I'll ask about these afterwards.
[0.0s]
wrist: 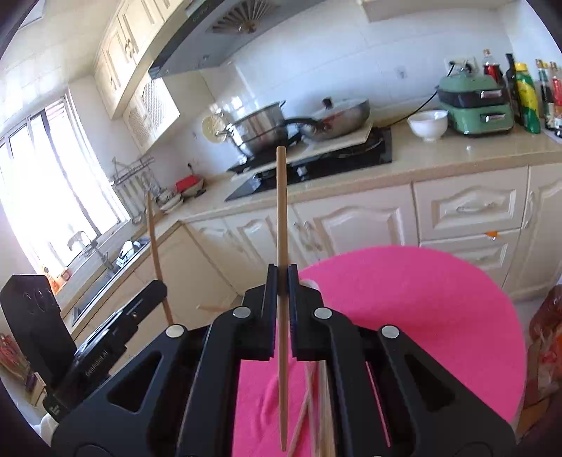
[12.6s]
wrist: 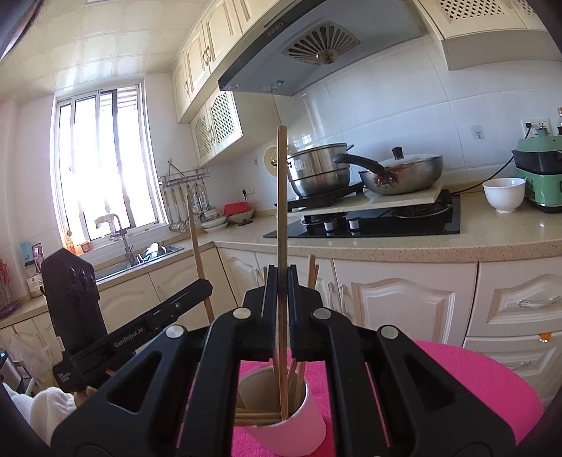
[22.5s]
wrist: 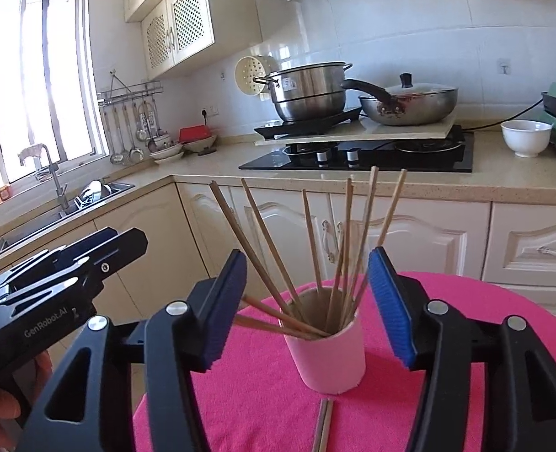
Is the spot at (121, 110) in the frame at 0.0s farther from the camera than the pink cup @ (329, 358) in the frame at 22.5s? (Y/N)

Y

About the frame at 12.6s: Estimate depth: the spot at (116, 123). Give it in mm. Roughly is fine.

1328

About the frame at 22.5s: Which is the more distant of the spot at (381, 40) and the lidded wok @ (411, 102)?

spot at (381, 40)

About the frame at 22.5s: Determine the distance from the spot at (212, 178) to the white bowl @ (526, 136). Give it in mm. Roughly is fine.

1011

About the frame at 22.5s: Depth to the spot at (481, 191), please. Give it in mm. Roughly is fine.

456

